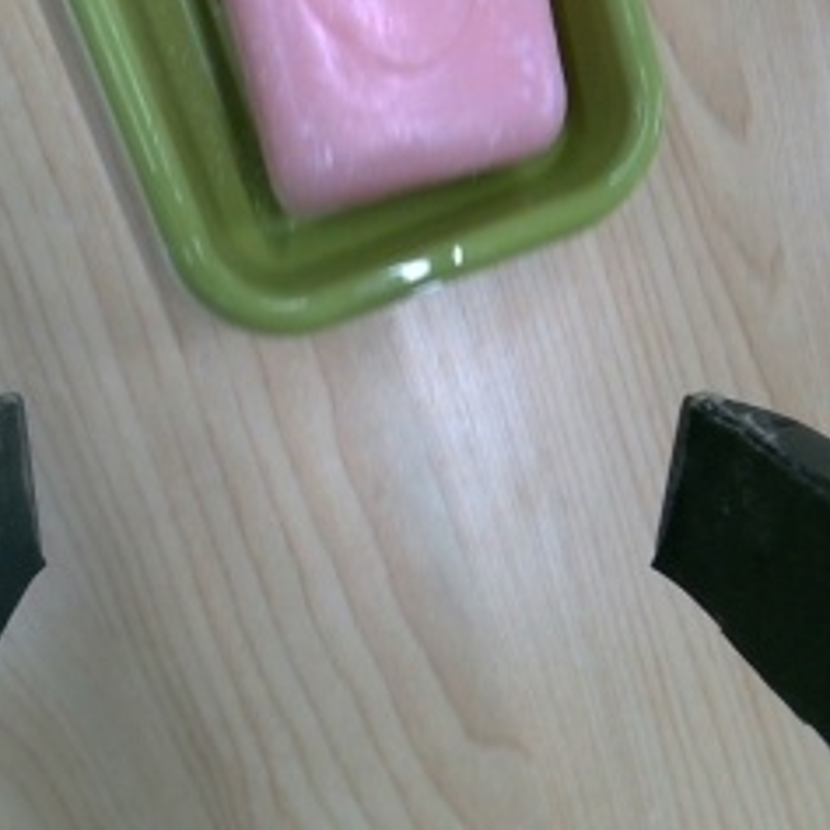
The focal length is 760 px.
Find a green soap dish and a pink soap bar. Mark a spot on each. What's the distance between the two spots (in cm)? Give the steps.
Green soap dish: at (285, 274), depth ≈ 13.8 cm
Pink soap bar: at (404, 78), depth ≈ 12.3 cm
Difference in the image plane ≈ 3.5 cm
Depth difference = 13.8 - 12.3 = 1.5 cm
Distance = sqrt(difference in the image plane^2 + depth difference^2) = sqrt(3.5^2 + 1.5^2) = 3.8 cm
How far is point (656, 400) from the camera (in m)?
0.179
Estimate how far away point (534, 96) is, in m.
0.126
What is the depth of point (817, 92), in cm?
17.0
